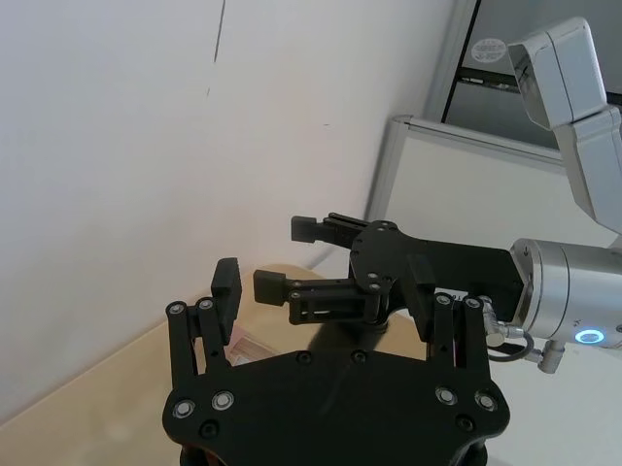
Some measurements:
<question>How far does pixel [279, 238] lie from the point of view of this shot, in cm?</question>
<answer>50.3cm</answer>
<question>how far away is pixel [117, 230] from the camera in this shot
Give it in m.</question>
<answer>0.281m</answer>
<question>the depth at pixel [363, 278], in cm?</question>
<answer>20.6cm</answer>
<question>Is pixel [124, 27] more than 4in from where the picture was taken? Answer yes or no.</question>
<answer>yes</answer>
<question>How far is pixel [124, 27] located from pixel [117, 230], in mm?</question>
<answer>137mm</answer>
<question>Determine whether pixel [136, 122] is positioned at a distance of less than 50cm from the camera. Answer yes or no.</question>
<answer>yes</answer>
